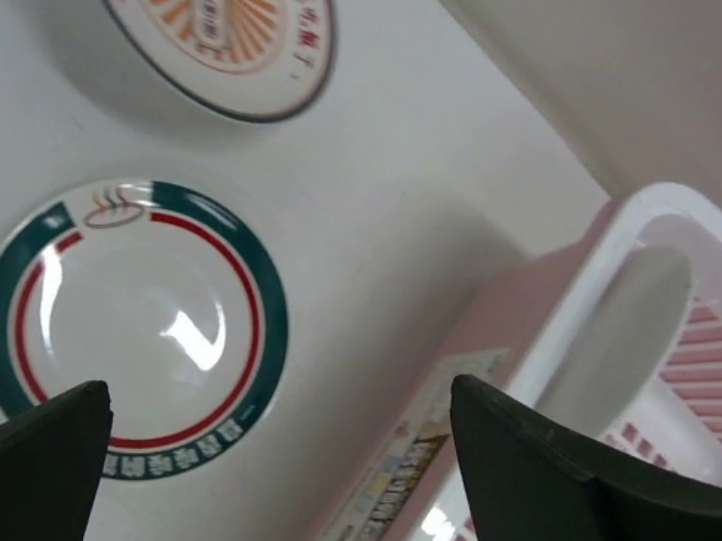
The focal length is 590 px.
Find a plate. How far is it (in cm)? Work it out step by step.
Location: (134, 284)
Endpoints: (7, 243), (267, 405)
Apparent size = sqrt((267 - 7)^2 + (405 - 243)^2) = 306 px
Actual size ≈ 17.6 cm
Distance from the camera = focal length * actual size / apparent size = 590 * 17.6 / 306 = 33.9 cm
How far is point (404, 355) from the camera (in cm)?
41.4
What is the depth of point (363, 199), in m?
0.41
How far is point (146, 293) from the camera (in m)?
0.35
